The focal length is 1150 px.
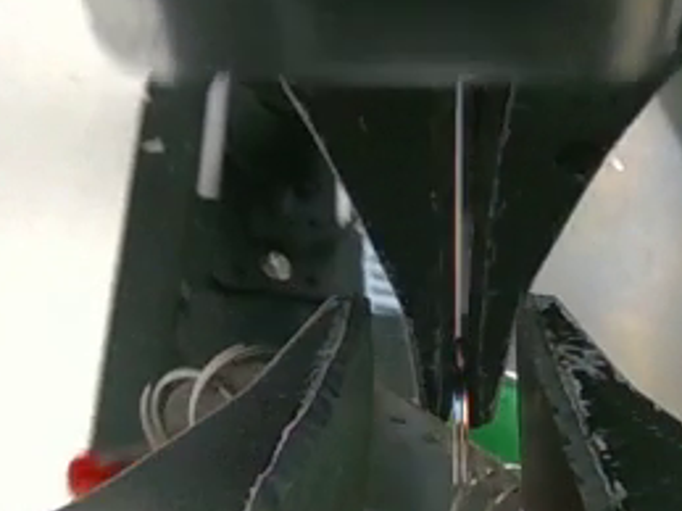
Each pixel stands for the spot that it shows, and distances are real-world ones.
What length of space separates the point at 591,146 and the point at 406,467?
1.449 feet

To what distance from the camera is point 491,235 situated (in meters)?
0.17

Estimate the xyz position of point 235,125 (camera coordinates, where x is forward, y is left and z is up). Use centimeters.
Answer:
(68.2, 6.1, 7.8)

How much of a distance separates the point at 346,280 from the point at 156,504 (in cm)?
55.9

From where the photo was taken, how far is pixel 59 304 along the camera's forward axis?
1.961 ft

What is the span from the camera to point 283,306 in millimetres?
628

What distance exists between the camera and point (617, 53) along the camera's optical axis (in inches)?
2.84

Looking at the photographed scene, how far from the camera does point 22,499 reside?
53.9 centimetres

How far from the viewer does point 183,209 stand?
25.52 inches

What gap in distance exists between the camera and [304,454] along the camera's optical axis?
9.4 centimetres

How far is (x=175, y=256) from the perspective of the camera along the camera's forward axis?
2.064 feet

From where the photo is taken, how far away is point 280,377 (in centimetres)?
11.4

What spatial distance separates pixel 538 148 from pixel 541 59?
3.16 inches

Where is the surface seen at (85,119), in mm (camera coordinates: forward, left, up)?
(665, 144, 78)

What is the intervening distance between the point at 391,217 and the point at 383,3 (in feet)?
0.32

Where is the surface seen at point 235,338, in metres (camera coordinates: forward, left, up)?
(0.610, 0.053, -0.042)
